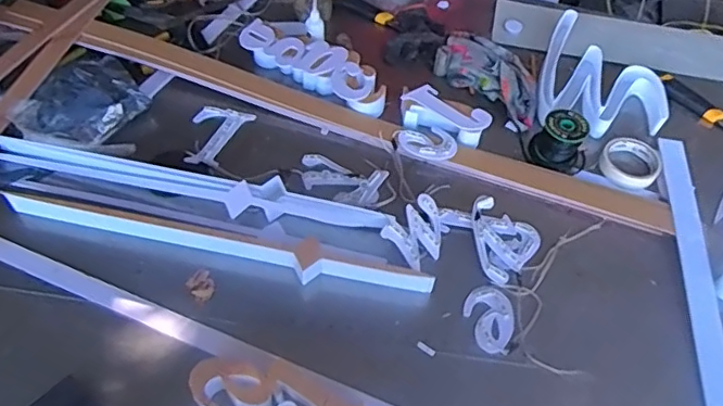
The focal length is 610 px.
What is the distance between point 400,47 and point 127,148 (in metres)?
0.525

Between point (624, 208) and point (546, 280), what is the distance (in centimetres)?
19.8

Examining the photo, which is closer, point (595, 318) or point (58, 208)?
point (595, 318)

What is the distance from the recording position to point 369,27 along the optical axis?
1203mm

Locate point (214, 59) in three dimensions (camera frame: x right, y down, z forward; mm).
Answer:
(-269, -263, 1109)

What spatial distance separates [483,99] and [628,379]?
0.528 metres

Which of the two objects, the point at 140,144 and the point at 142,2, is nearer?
the point at 140,144

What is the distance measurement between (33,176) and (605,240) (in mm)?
877

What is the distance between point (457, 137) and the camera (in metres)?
0.998

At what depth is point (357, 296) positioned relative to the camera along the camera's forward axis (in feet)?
2.736

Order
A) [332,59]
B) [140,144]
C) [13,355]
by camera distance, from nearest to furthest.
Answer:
1. [13,355]
2. [140,144]
3. [332,59]

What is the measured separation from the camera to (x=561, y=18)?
117.7 centimetres

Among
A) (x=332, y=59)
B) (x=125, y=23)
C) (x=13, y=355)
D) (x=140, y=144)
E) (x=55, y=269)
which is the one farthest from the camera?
(x=125, y=23)

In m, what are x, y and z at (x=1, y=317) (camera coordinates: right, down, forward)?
(-0.482, 0.153, 0.812)

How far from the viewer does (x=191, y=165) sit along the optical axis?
3.140 ft

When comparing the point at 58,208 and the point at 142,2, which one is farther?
the point at 142,2

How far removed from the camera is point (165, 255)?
873 mm

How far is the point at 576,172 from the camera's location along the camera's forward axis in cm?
98.8

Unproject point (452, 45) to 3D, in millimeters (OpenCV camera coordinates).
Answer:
(164, -286, 1098)

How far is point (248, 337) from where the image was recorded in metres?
0.809

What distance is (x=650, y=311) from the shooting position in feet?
2.713

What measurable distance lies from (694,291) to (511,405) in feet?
1.009

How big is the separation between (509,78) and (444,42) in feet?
0.448
